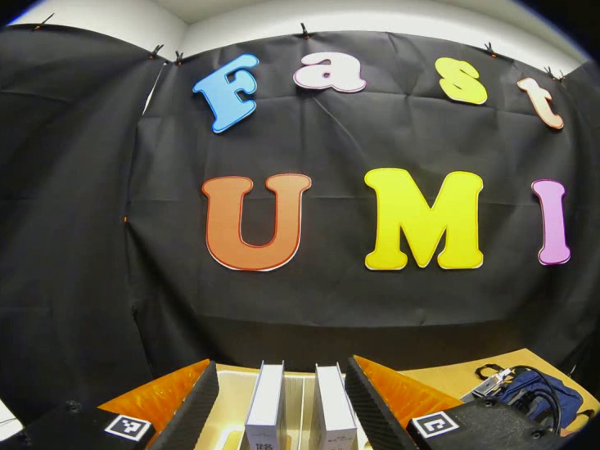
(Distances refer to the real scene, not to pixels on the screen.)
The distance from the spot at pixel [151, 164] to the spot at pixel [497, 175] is 105.9 cm.
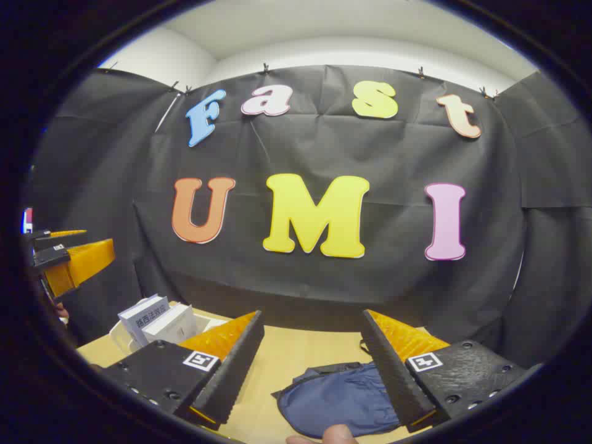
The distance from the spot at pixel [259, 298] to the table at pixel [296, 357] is 29.3 cm.
